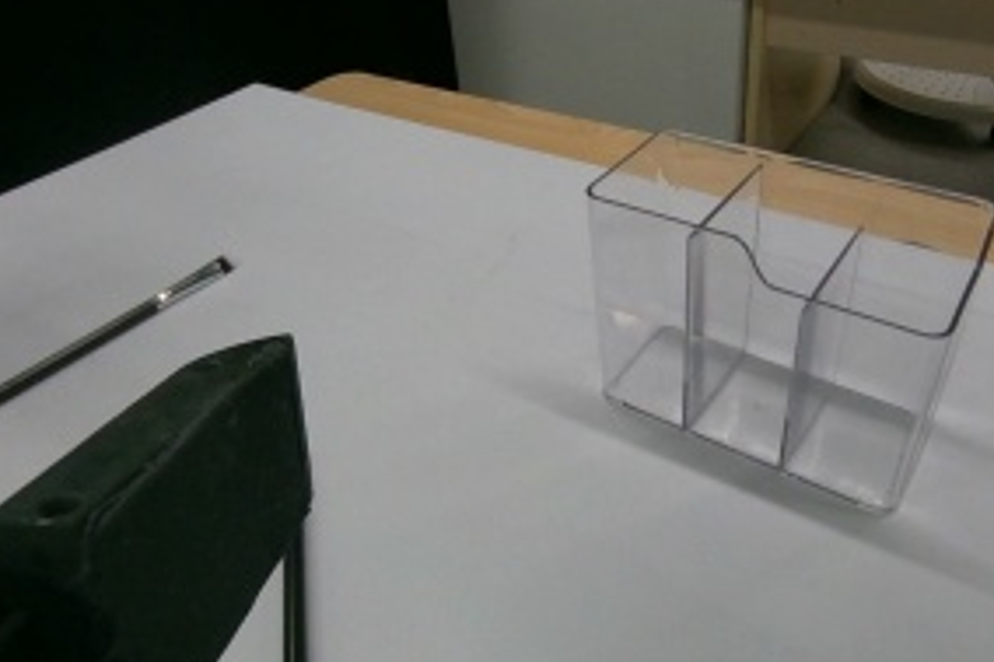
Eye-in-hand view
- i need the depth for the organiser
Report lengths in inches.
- 10.7 in
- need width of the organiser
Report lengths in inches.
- 4.9 in
